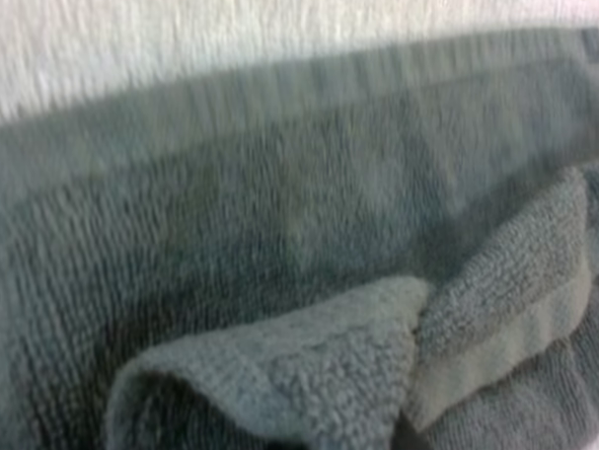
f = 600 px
### Tell me how far into the scene pixel column 409, row 75 sits, measured from the camera. Answer in mm. Answer in a sentence.
In this image, the depth of pixel column 409, row 75 is roughly 144 millimetres.

### From pixel column 41, row 270, how far is pixel column 281, row 202 (mm)? Answer in a sentence.
The 3D distance between pixel column 41, row 270 and pixel column 281, row 202 comes to 45 millimetres.

### Which is the far one, pixel column 41, row 270 or pixel column 223, row 84? Answer in a sentence.
Depth comparison of pixel column 41, row 270 and pixel column 223, row 84: the farther is pixel column 223, row 84.

### What's the camera depth reading for pixel column 219, row 122 (mm)? Answer in a sentence.
From the look of it, pixel column 219, row 122 is 109 millimetres from the camera.

### What's the distance from my viewpoint to pixel column 281, row 202 (mm)? Answer in a sentence.
From where the picture was taken, pixel column 281, row 202 is about 117 millimetres away.

### How far off is pixel column 192, row 144 from whoever took this picture (mm)? Tell me briefly.
The camera depth at pixel column 192, row 144 is 105 millimetres.

### I need the actual distance from pixel column 409, row 75 to pixel column 254, row 161, not the on-screen one. Answer in mm. Answer in a sentence.
Between pixel column 409, row 75 and pixel column 254, row 161, the distance is 52 millimetres.

